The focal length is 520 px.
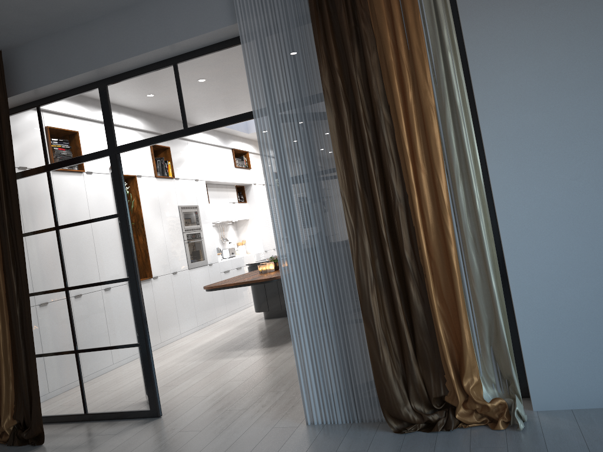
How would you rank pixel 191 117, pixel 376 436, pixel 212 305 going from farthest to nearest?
pixel 212 305
pixel 191 117
pixel 376 436

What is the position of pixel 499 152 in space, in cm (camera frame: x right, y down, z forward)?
(114, -35, 301)

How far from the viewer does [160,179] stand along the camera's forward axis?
781 cm

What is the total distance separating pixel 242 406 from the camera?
3.97 meters

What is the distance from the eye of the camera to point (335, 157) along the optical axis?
10.3ft

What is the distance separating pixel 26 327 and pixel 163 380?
5.31 feet

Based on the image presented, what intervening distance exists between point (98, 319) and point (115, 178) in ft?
3.80

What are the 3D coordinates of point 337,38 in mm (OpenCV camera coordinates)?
(219, -1069, 3210)

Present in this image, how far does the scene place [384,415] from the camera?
3021 mm

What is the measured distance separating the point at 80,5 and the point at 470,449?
3.74 m

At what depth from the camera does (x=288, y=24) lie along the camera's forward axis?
3.39m

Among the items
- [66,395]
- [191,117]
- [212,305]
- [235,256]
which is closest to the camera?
[191,117]

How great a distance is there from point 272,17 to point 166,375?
149 inches

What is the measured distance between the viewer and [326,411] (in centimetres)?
332

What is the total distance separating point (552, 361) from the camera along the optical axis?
295 centimetres

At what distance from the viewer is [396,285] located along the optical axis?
120 inches

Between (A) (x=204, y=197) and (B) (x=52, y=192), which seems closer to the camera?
(B) (x=52, y=192)

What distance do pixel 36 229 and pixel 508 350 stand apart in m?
3.78

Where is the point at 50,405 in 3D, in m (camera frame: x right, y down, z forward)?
(-2.13, 1.64, 4.42)

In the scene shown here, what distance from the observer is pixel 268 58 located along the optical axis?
3441 mm

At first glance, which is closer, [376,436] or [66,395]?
[376,436]

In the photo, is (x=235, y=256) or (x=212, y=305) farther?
(x=235, y=256)

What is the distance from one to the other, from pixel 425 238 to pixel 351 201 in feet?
1.60
